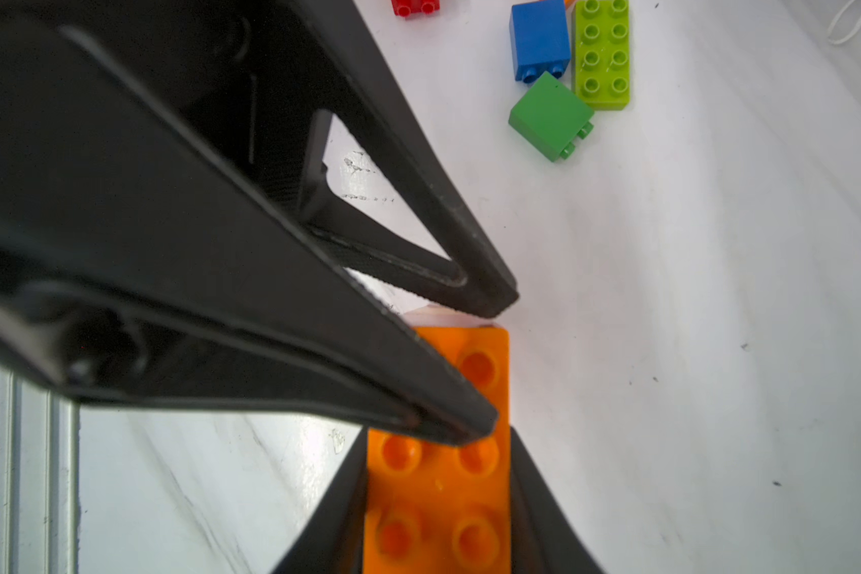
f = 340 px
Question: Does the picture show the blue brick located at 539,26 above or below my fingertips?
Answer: In the picture, the blue brick located at 539,26 is above the fingertips.

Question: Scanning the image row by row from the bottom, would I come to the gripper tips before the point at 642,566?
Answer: No.

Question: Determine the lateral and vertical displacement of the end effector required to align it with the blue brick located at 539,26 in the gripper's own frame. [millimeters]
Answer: Shift 61 millimeters right and 113 millimeters up.

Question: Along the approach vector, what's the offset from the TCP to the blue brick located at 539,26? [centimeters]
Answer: 17.9 centimeters or so.

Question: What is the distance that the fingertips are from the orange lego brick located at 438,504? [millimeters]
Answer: My estimate: 27 millimeters.

